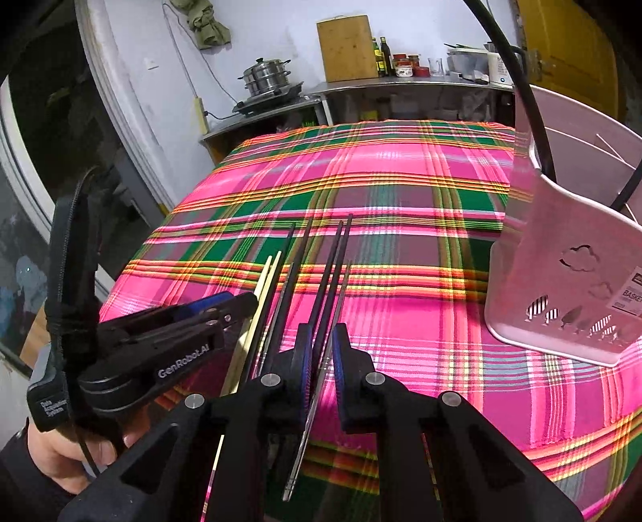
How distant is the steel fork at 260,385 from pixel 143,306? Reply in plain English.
I can't tell, because I don't see any steel fork.
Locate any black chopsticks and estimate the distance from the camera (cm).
330,264, 20.6 cm
